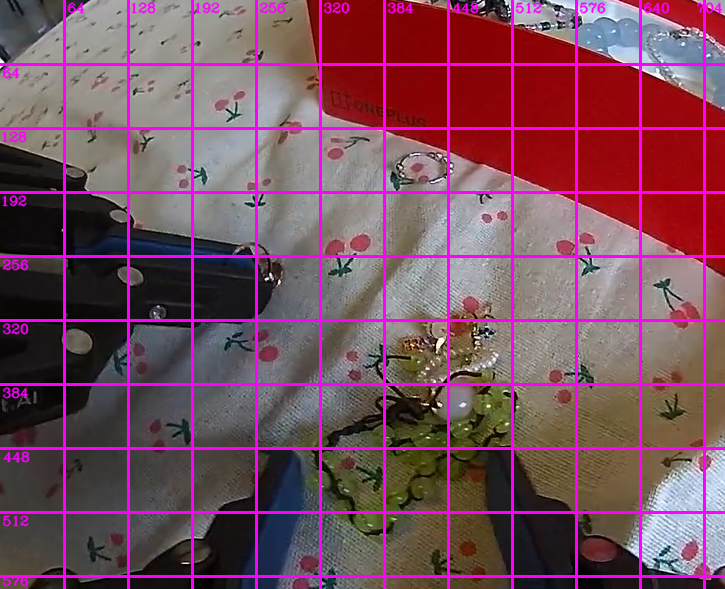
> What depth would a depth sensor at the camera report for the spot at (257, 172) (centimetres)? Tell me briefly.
The spot at (257, 172) sits 17.3 centimeters from the camera.
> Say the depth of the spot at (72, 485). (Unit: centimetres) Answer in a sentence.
Looking through the camera, the spot at (72, 485) is about 11.7 centimeters away.
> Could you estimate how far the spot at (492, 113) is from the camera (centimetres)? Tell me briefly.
The depth at the spot at (492, 113) is 14.3 centimeters.
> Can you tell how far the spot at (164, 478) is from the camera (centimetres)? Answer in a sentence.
The distance between the lens and the spot at (164, 478) is 11.6 centimeters.
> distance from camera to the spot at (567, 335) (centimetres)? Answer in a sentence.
Relative to the camera, the spot at (567, 335) sits at a depth of 12.7 centimeters.
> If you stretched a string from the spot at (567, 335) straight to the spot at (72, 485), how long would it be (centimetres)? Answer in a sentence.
The straight-line distance between the spot at (567, 335) and the spot at (72, 485) is 15.2 centimeters.
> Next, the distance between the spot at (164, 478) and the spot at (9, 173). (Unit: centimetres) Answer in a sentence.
Measured point to point, the spot at (164, 478) and the spot at (9, 173) are 10.2 centimeters apart.
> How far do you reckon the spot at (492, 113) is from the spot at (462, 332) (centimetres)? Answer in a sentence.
The 3D distance between the spot at (492, 113) and the spot at (462, 332) comes to 7.1 centimeters.
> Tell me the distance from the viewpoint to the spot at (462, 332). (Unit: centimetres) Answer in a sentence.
In camera coordinates, the spot at (462, 332) has a depth of 13.3 centimeters.
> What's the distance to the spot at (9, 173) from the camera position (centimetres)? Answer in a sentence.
The spot at (9, 173) lies at roughly 11.4 centimeters from the camera.
